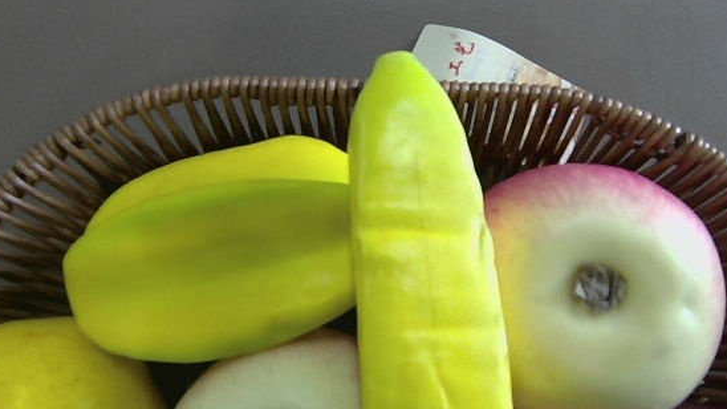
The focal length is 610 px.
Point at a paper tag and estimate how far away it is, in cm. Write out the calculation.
Position in the image: (455, 53)
Edge pixels: (415, 48), (548, 70)
Size in pixels = sqrt((548 - 415)^2 + (70 - 48)^2) = 135 px
Physical size ≈ 5.4 cm
Distance from the camera = focal length * physical size / size in pixels = 610 * 5.4 / 135 = 24.4 cm
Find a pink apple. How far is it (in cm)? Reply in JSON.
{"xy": [612, 279], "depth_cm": 16.0}
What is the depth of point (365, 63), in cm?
25.0
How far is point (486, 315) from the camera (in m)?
0.143
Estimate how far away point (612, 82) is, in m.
0.247
